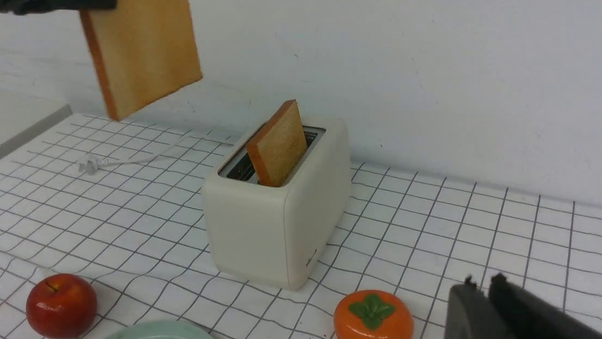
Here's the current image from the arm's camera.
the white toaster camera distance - 57.4 centimeters
